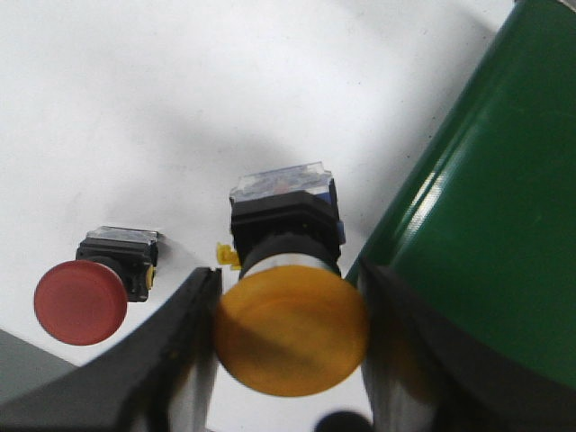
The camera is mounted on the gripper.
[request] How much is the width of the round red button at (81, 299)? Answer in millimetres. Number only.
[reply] 37
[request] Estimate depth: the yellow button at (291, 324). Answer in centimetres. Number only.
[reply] 10
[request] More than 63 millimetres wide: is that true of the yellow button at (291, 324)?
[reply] Nope.
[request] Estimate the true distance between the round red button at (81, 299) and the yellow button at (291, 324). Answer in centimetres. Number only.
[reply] 12
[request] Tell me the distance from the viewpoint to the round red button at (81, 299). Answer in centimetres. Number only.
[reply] 19
